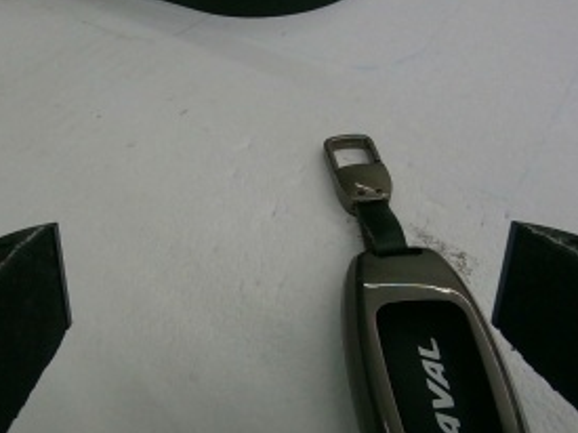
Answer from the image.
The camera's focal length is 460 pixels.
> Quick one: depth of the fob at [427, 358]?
around 5.3 inches
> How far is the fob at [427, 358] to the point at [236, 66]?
around 7.2 inches
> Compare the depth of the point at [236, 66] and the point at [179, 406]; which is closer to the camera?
the point at [179, 406]
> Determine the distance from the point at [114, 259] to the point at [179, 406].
around 2.5 inches
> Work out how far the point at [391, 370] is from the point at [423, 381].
around 0.3 inches
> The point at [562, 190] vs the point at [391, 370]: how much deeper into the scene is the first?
around 2.4 inches
